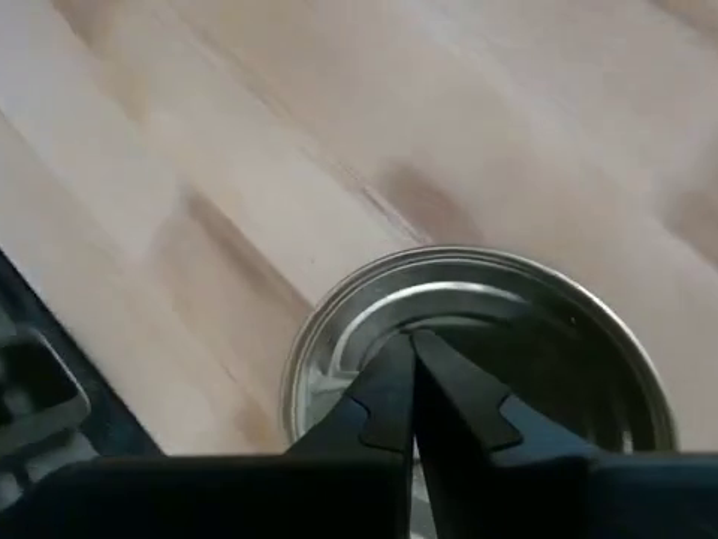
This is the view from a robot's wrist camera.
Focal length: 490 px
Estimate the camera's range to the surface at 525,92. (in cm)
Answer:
11.7
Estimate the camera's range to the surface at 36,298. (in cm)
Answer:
17.8
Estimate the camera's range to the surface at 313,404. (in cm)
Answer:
12.6
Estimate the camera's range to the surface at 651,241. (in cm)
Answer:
11.1
